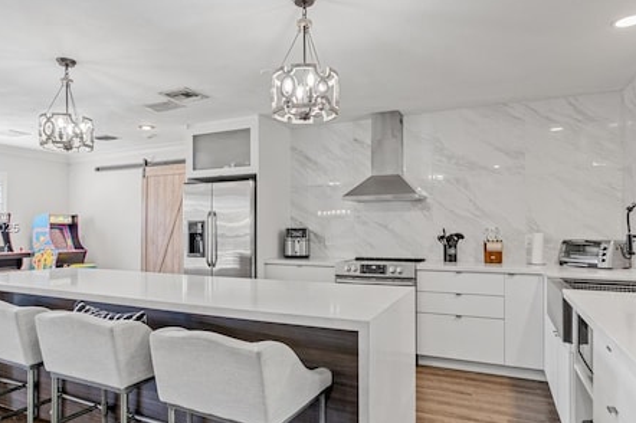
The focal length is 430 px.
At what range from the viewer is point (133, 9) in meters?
2.35

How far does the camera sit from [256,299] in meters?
2.00

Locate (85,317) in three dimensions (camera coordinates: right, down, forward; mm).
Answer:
(-1022, 466, 1822)

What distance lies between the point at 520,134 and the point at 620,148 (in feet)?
2.69

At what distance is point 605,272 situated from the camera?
3409 millimetres

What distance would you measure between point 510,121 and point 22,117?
501cm

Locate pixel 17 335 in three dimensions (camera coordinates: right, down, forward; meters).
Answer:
(-1.50, 0.62, 2.05)

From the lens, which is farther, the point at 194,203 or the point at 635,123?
the point at 194,203

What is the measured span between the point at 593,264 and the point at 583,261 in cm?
8

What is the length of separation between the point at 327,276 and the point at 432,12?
268cm

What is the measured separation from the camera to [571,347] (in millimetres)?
2249

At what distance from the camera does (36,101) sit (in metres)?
3.93

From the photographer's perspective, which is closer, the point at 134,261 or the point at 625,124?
the point at 625,124

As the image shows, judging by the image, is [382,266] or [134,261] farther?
[134,261]

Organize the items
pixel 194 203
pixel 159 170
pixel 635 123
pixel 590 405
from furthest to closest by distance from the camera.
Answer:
pixel 159 170
pixel 194 203
pixel 635 123
pixel 590 405

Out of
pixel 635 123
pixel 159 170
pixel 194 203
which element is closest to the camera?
pixel 635 123

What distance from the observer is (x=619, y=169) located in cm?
402

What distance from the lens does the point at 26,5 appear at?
2.26m

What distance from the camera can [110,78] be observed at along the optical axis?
11.2ft

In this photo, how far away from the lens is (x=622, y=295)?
213 centimetres

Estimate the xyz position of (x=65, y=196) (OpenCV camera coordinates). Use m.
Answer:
(-4.14, -0.24, 6.84)

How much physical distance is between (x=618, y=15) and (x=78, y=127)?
11.1ft

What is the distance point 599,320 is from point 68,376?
7.28ft
